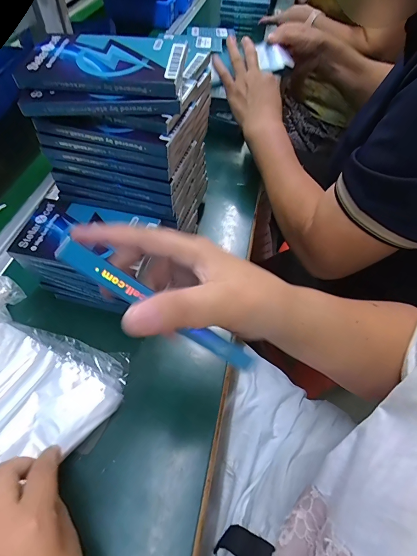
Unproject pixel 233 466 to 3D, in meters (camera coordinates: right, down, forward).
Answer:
(0.032, 0.242, 0.417)

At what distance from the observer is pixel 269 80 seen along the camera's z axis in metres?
0.47

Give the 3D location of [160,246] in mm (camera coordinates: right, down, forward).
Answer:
(-31, -21, 211)

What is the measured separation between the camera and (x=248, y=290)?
196mm

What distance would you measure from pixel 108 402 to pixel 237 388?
0.21 metres

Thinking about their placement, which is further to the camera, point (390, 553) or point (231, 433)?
point (231, 433)

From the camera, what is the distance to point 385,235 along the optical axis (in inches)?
13.66

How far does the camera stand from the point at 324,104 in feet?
3.13

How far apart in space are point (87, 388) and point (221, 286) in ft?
0.69

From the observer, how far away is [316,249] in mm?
415

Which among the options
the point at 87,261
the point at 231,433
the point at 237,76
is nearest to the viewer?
the point at 87,261

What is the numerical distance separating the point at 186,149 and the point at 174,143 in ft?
0.14

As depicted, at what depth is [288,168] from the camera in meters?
0.45

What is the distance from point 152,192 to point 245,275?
0.16m

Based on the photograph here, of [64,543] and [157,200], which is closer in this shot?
[64,543]

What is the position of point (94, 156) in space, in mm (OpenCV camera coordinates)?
(-108, -115, 309)

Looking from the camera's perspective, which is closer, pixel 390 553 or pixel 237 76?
pixel 390 553

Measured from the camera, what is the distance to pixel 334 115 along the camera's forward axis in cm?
95.2

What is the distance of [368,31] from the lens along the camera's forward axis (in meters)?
0.70

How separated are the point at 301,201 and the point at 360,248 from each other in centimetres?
9.6

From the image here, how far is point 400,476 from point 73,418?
0.27 meters

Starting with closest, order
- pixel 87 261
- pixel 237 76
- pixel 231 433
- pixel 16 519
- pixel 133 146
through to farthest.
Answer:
pixel 87 261 → pixel 16 519 → pixel 133 146 → pixel 231 433 → pixel 237 76

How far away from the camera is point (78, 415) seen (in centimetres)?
31.1
